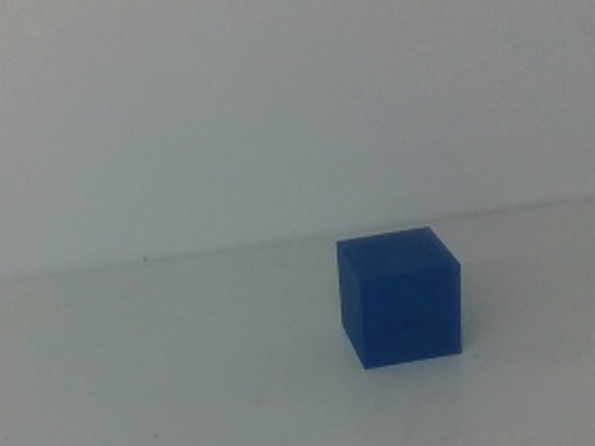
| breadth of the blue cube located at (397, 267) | 6.0 cm |
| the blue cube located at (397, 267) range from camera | 47.2 cm |
